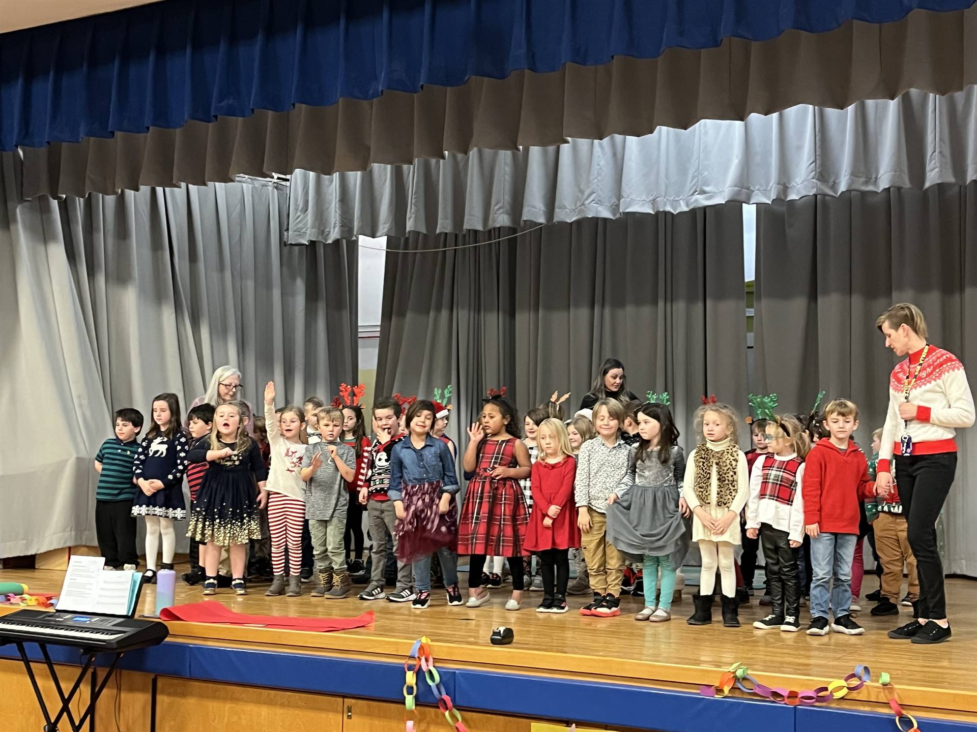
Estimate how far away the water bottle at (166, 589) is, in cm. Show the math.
Opposite edges: (162, 568), (159, 614)
Real span ≈ 22.6 cm
Span in the image = √((162 - 159)² + (614 - 568)²) = 46 px
Focal length ≈ 980 px
Depth = focal length · real span / span in the image = 980 · 22.6 / 46 = 481.5 cm
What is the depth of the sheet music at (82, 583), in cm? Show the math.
Opposite edges: (87, 555), (73, 611)
Real span ≈ 25.3 cm
Span in the image = √((87 - 73)² + (611 - 555)²) = 58 px
Depth = focal length · real span / span in the image = 980 · 25.3 / 58 = 427.5 cm
